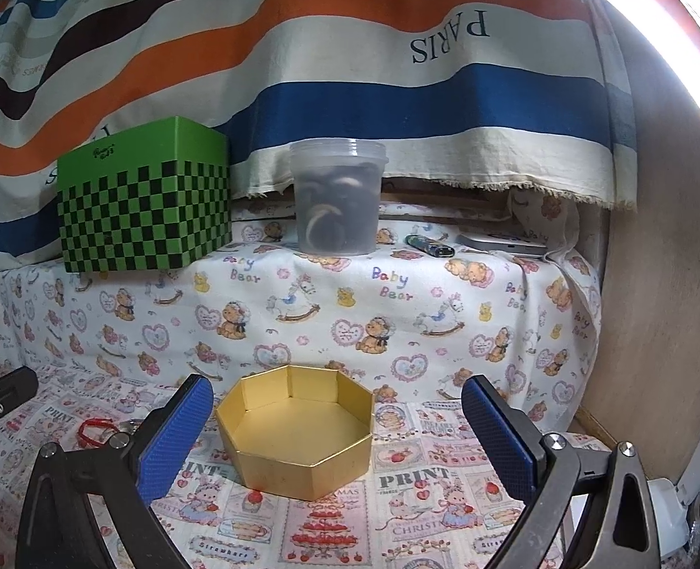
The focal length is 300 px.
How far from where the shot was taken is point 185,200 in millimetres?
218

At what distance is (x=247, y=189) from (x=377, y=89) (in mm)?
176

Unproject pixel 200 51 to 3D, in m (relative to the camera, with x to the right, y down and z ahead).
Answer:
(-0.180, -0.290, 0.249)

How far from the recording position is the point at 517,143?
0.660 feet

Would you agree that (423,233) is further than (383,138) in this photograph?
Yes

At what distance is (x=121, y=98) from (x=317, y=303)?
0.34 meters

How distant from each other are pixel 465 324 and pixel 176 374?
30.0 cm

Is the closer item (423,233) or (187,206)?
(187,206)

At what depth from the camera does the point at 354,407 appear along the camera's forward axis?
0.25 metres

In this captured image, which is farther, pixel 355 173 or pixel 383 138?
pixel 383 138

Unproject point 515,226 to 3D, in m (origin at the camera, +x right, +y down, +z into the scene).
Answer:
(0.218, -0.076, 0.344)

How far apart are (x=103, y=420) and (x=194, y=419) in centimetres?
23.1

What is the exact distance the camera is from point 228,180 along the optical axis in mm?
320

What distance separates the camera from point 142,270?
0.24 m

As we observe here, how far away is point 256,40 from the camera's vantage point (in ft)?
0.80

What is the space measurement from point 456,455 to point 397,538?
9.3 cm

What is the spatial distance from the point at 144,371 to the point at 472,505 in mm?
345

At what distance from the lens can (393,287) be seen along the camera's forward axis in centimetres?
24.8

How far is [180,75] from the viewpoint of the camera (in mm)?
253

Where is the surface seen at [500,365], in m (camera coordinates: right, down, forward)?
(0.158, 0.084, 0.277)

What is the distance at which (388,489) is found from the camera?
0.567ft
